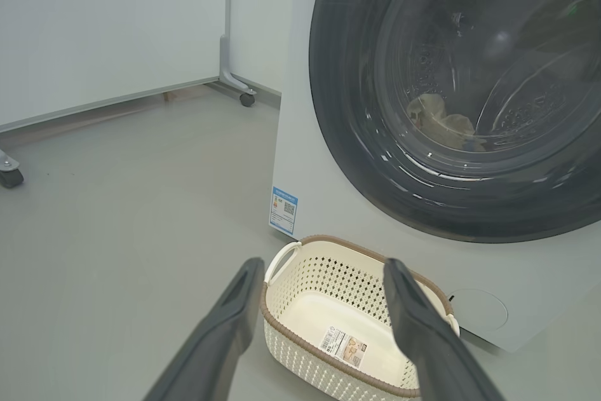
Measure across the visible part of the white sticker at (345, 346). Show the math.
Actual span ~ 8.1 cm
Edge pixels: (324, 336), (363, 356)
Span in pixels = sqrt((363 - 324)**2 + (356 - 336)**2) = 44 px
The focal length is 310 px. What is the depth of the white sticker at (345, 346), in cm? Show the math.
Distance = focal length * actual span / span in pixels = 310 * 8.1 / 44 = 57.1 cm
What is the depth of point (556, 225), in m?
0.405
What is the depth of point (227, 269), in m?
0.681
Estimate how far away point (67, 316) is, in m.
0.539
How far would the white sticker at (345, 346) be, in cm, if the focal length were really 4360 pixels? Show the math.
Distance = focal length * actual span / span in pixels = 4360 * 8.1 / 44 = 802.6 cm
